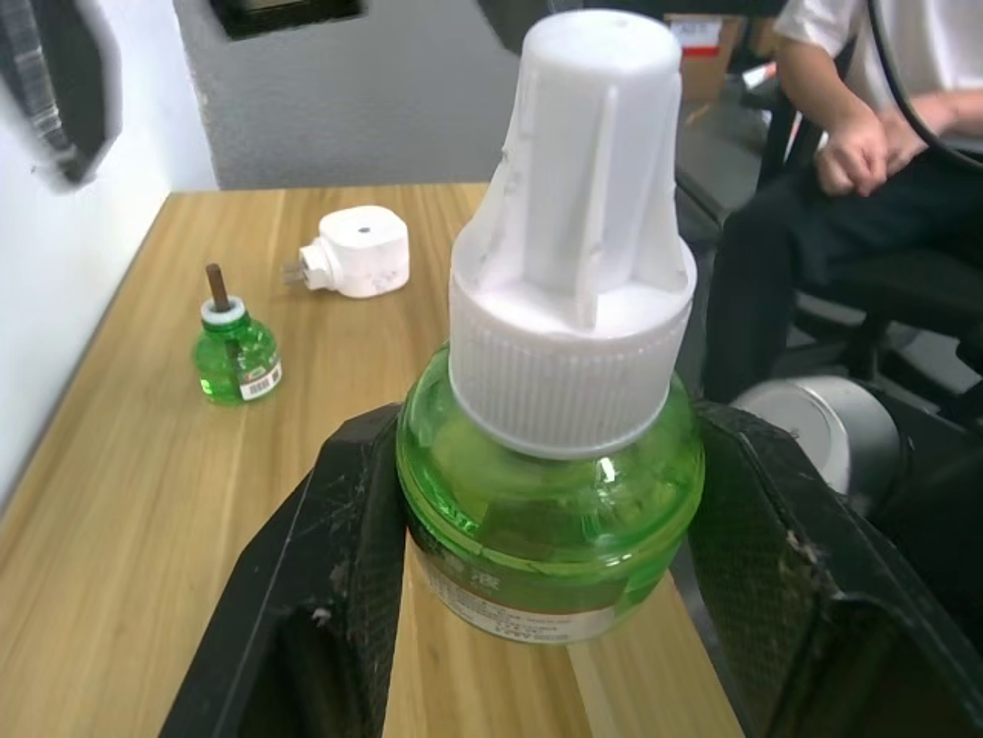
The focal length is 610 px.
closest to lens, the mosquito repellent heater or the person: the mosquito repellent heater
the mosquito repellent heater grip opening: 0.071m
